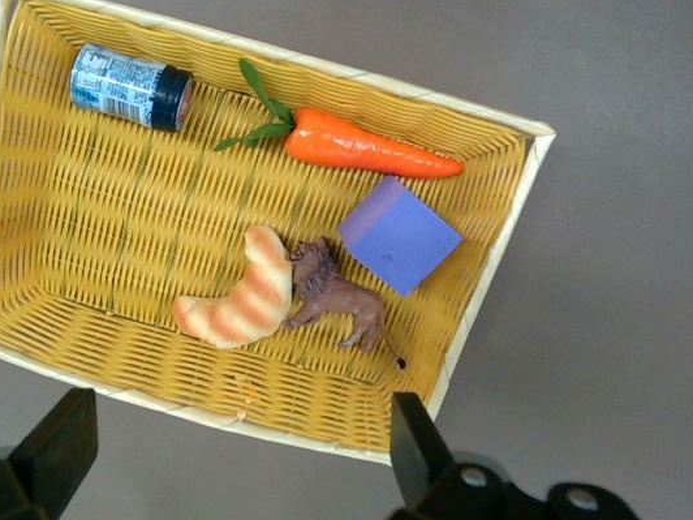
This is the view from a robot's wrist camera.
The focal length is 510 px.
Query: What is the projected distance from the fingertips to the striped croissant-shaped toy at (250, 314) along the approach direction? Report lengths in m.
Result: approx. 0.241m
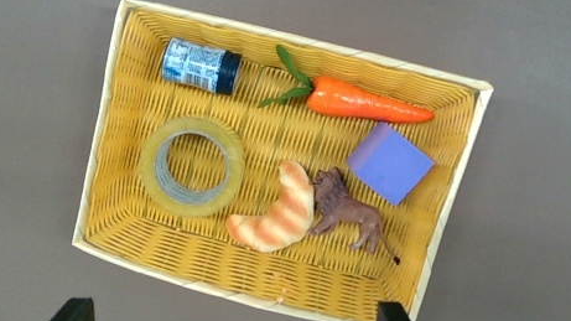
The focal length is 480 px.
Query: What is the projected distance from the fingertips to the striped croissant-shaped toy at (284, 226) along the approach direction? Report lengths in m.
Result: approx. 0.367m
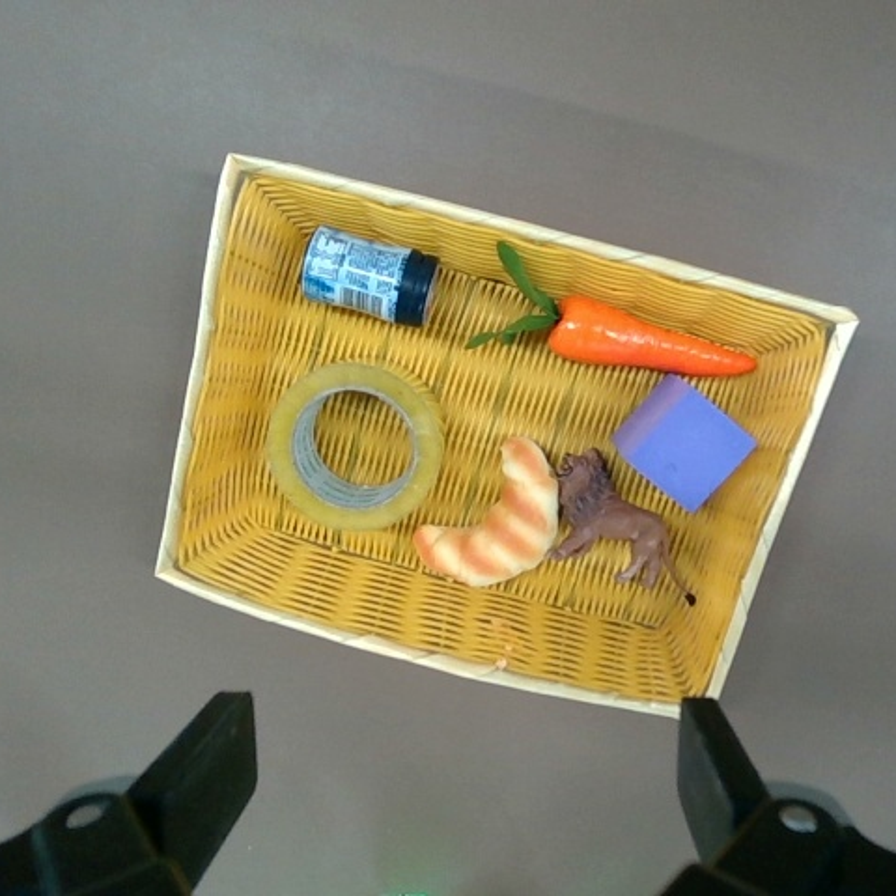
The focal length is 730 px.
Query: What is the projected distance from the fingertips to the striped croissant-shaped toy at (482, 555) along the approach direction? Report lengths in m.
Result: approx. 0.331m
